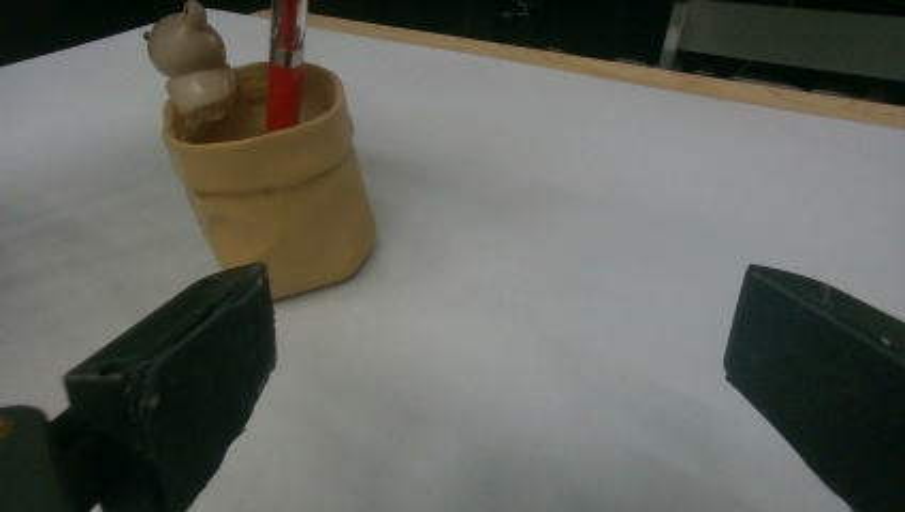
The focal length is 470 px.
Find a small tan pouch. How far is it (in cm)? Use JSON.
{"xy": [274, 186], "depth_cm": 16.1}
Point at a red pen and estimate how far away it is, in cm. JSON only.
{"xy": [291, 103], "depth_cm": 17.3}
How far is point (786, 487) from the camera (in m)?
0.138
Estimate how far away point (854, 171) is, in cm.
26.2
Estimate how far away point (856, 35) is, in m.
1.274
